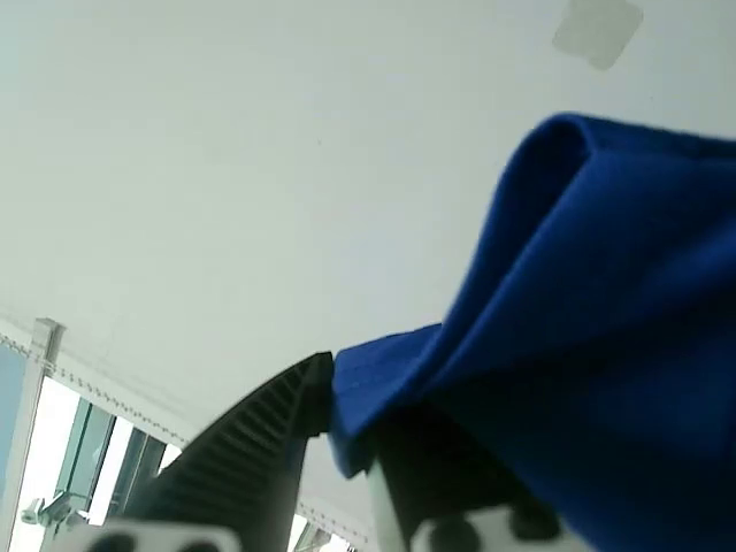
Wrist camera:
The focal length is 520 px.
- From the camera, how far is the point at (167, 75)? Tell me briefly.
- Looks like 56.2 cm.
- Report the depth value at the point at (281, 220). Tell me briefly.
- Estimated at 56.9 cm.
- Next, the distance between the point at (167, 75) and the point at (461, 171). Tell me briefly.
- Around 33.3 cm, point to point.
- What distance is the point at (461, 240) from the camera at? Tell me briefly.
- 53.2 cm from the camera.
